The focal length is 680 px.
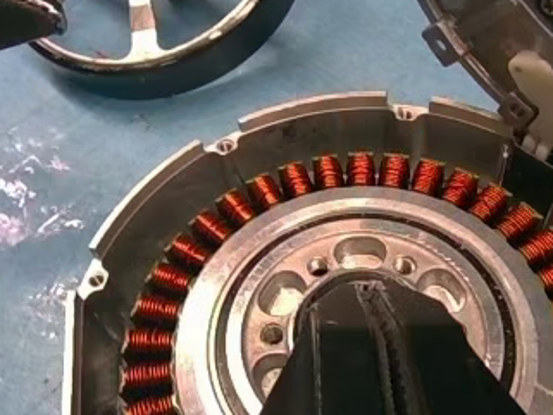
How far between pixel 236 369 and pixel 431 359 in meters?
0.043

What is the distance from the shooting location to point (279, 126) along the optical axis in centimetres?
13.3

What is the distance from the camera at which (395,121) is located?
0.432 feet

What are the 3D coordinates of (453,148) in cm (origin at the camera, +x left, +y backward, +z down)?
(-3.4, -13.0, -1.1)

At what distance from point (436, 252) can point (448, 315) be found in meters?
0.030

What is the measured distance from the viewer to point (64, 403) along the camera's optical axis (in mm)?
102

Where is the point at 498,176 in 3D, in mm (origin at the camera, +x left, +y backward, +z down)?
(-42, -129, -6)

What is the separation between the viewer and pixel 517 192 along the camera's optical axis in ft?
0.416

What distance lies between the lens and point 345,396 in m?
0.068

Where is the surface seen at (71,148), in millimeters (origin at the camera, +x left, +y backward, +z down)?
(54, -182, -15)

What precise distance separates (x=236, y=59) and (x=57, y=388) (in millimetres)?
94

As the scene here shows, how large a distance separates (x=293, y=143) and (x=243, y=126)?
0.035ft

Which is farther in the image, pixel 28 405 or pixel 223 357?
pixel 28 405

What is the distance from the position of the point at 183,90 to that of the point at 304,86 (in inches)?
1.28

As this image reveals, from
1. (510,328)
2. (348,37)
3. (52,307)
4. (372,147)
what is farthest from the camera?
(348,37)

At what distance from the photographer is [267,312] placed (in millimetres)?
116

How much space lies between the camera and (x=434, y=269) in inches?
4.50

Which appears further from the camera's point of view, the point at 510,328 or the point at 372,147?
the point at 372,147

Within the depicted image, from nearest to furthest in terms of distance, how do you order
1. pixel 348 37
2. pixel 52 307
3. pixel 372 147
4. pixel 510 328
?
1. pixel 510 328
2. pixel 372 147
3. pixel 52 307
4. pixel 348 37

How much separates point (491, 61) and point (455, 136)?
17 mm

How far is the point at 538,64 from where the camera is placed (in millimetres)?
107

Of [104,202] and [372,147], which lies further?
[104,202]

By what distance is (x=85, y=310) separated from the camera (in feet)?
0.380
